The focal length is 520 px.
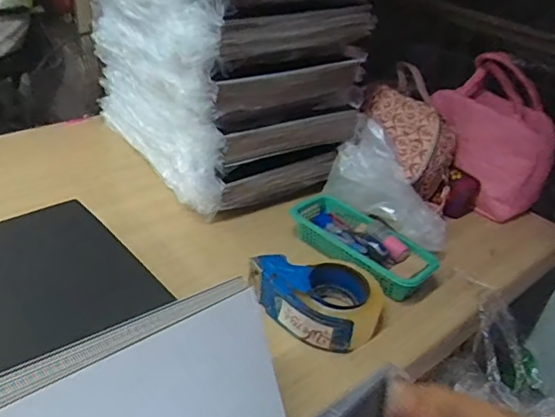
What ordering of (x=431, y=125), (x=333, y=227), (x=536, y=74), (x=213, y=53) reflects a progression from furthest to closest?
1. (x=536, y=74)
2. (x=431, y=125)
3. (x=333, y=227)
4. (x=213, y=53)

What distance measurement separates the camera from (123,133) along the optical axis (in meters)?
1.064

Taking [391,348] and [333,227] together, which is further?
[333,227]

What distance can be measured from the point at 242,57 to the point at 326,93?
209 mm

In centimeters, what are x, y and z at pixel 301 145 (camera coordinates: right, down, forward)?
(4.1, -10.7, 88.5)

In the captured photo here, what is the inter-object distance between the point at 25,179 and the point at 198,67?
18.03 inches

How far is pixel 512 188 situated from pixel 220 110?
1.844 feet

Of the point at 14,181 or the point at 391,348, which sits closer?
the point at 391,348

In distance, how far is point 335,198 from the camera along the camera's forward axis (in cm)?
86.0

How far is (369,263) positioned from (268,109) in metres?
0.281

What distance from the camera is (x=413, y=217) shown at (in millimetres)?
825

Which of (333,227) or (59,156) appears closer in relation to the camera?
(333,227)

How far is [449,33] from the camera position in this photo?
1.085 meters

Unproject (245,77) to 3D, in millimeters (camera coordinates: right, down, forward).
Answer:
(-46, -187, 743)

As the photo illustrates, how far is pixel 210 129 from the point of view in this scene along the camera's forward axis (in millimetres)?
748

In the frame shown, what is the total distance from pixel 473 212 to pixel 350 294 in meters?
0.403

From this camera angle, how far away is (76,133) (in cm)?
109.4

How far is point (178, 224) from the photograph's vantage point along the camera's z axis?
0.854 meters

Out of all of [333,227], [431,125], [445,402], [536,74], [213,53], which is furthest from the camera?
[536,74]

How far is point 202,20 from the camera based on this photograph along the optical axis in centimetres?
67.1

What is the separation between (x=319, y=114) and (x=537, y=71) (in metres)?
0.471

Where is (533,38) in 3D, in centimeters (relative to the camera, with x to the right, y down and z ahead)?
(45.9, -30.5, 92.6)

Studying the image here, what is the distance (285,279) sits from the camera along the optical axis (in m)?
0.651
